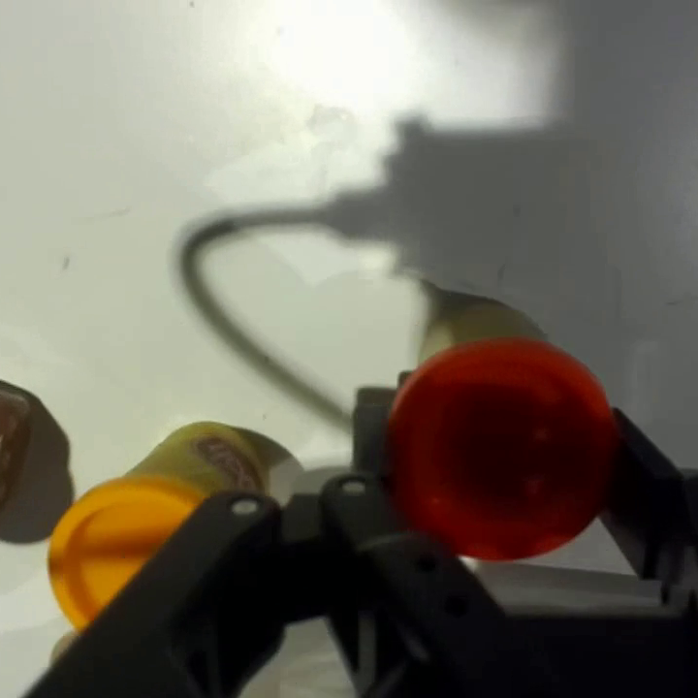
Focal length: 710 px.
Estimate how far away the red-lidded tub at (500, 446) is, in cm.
15.0
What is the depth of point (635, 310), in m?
0.198
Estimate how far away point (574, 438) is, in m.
0.148
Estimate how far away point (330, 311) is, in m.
0.207
